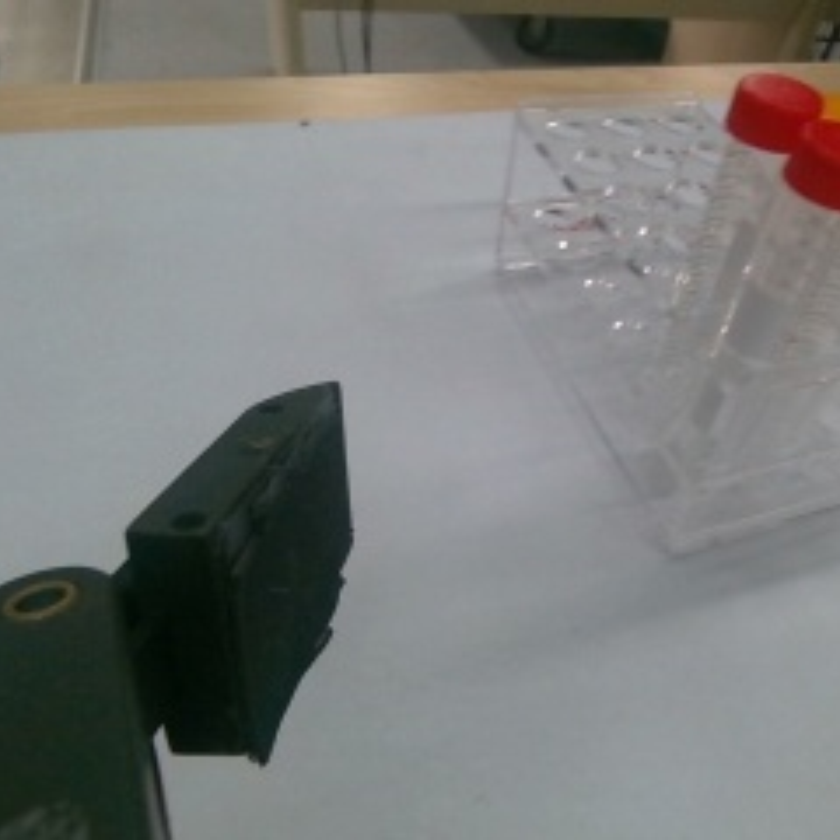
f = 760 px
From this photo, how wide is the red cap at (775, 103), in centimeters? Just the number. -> 1.7
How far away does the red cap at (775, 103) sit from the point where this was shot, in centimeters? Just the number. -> 17.1
